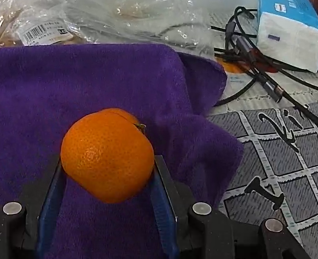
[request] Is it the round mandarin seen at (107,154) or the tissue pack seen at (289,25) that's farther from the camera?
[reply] tissue pack
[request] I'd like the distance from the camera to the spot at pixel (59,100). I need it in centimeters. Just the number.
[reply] 19.7
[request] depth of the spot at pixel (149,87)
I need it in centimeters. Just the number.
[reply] 20.1
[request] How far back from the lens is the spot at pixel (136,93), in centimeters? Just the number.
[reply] 20.1
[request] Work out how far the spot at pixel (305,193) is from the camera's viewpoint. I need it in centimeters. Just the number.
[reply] 16.2
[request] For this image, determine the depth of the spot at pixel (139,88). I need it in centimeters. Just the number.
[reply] 20.2
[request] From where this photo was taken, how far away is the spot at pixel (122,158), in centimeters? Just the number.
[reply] 9.7
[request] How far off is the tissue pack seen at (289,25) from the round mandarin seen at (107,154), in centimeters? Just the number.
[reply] 25.2
